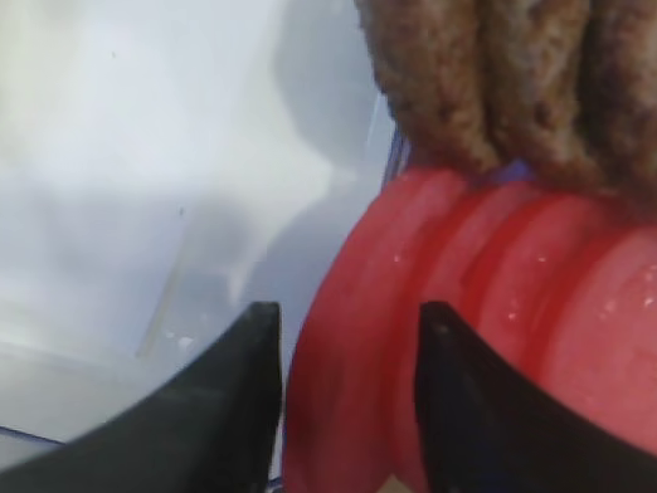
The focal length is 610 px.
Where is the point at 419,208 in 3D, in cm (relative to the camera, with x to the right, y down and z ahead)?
(1.9, -0.8, 12.5)

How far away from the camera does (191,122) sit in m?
0.183

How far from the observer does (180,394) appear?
0.273 feet

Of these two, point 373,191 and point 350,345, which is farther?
point 373,191

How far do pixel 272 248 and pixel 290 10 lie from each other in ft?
0.228

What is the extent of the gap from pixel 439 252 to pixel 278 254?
7.1cm

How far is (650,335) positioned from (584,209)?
3.7cm

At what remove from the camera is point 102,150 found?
18.8cm

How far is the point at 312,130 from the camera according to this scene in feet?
0.589

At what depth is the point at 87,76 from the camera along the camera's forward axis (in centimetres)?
18.4

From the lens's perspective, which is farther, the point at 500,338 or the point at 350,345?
the point at 500,338

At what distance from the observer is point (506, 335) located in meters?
0.138

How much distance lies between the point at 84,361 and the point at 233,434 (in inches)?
5.44

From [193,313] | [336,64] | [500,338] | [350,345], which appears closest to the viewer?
[350,345]

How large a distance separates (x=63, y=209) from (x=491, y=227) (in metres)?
0.131

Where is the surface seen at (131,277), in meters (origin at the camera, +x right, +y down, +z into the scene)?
(-0.061, 0.010, 0.195)

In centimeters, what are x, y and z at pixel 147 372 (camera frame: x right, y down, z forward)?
(-5.8, 4.0, 20.2)

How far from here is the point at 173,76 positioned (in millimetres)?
181

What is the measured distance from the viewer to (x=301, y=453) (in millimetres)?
119

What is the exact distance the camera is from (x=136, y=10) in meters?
0.178

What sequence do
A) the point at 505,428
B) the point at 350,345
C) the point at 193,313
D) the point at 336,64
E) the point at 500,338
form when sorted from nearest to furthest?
1. the point at 505,428
2. the point at 350,345
3. the point at 500,338
4. the point at 336,64
5. the point at 193,313

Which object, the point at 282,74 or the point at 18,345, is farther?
the point at 18,345

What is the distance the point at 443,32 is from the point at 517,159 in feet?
0.121
